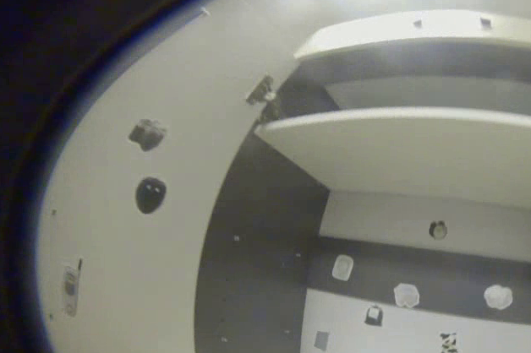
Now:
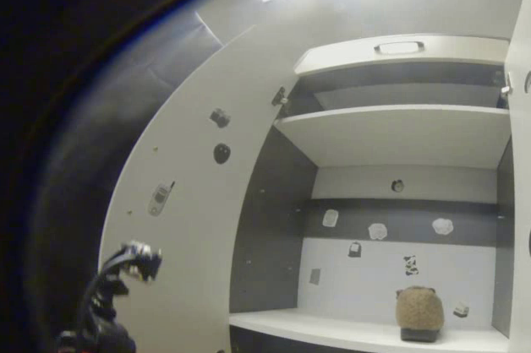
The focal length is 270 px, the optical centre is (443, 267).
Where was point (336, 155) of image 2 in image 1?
[354, 177]
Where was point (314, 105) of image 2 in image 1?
[322, 101]
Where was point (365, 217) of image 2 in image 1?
[391, 272]
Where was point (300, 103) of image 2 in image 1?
[299, 99]
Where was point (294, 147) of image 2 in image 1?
[290, 163]
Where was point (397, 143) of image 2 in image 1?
[445, 171]
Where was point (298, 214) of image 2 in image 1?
[298, 259]
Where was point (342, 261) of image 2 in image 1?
[357, 328]
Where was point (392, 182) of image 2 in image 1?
[431, 224]
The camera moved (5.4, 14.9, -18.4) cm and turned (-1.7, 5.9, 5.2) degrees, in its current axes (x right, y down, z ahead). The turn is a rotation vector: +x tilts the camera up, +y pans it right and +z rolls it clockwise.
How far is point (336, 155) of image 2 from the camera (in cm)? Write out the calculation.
Same point in image 1: (354, 177)
Lens distortion: too large to triangulate
Estimated depth ≈ 59.5 cm
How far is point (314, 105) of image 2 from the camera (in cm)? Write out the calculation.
Same point in image 1: (322, 101)
Lens distortion: too large to triangulate
Estimated depth ≈ 52.1 cm
